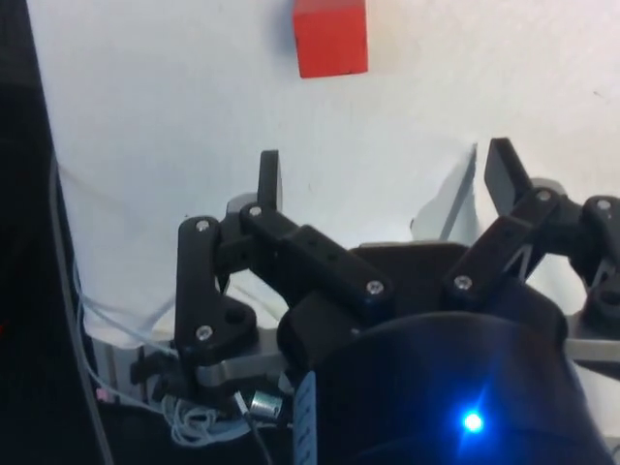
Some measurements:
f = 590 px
Query: What is the distance between the camera and point <28, 291>?
Result: 99.4 cm.
Query: So how far away from us is the red cube at <330, 38> in this picture?
Result: 40.5 cm.
Query: Depth to point <542, 78>, please.
Result: 47.3 cm.
Query: Camera-to-point <119, 324> range?
Result: 72.2 cm.
Query: For my depth test, please say which of point <469, 207> and point <100, 270> is the farther object.
Result: Point <100, 270>.
Query: What's the depth to point <55, 342>?
Result: 94.7 cm.
